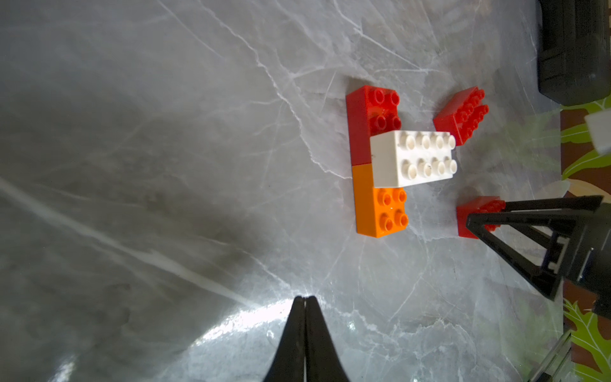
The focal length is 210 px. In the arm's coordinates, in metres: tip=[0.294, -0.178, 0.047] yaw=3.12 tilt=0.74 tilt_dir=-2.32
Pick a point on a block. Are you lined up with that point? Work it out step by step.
Block: pixel (412, 159)
Going straight down, the gripper lands at: (271, 283)
Offset right in the image: about 0.076 m
Offset up in the image: about 0.070 m
Image right, in the arm's axes = (cos(yaw), sin(yaw)) = (cos(3.12), sin(3.12)) = (-1.000, 0.022)
Image up, in the arm's axes = (-sin(yaw), cos(yaw)) = (-0.022, -1.000)
Move = offset right * image right + offset up * image up = 0.076 * (-1.000, 0.022) + 0.070 * (-0.022, -1.000) = (-0.078, -0.068) m
New position = tip + move = (0.294, -0.178) + (-0.078, -0.068) = (0.216, -0.246) m
Distance to move = sqrt((-0.078)^2 + (-0.068)^2) = 0.103 m
Lined up (within 0.02 m)? 0.103 >= 0.02, so no
